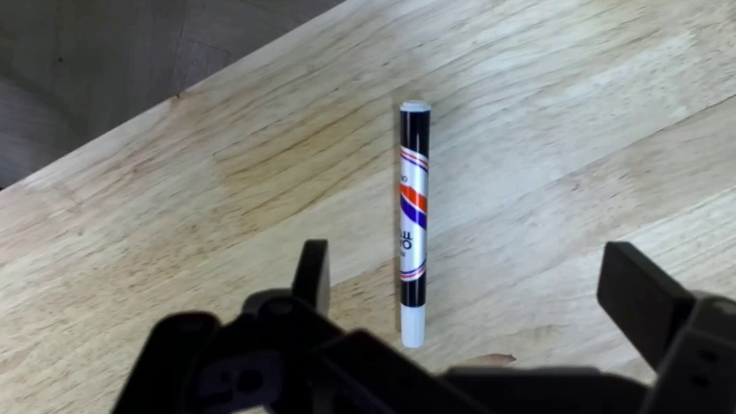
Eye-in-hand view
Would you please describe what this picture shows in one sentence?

A marker with a black, white, orange and purple-blue body and a white tip lies on a light wooden surface, with dark gripper parts visible along the bottom and right of the view.

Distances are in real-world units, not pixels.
Pixel (498, 170) to pixel (351, 327), how far?

13.2 centimetres

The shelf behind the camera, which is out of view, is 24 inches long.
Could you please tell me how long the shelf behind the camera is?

24 inches

Could you work out the distance between the marker at pixel (413, 223) and pixel (191, 153)?

12.8 centimetres

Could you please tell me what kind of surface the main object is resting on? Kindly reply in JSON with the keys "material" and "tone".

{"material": "wood", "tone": "light"}

